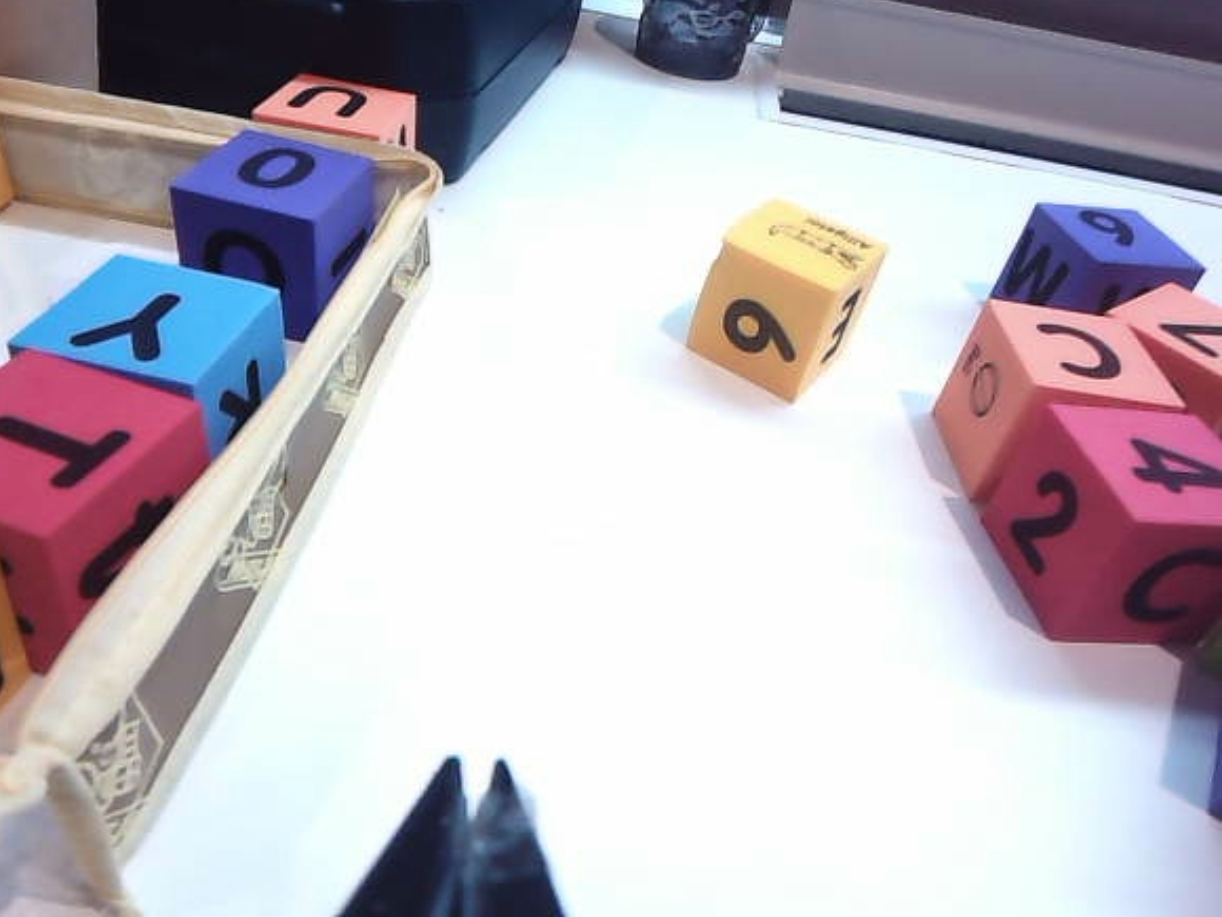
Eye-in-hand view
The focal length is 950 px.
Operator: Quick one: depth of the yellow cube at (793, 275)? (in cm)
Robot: That's 33.5cm.
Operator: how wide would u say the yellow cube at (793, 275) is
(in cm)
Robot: Roughly 6.1cm.
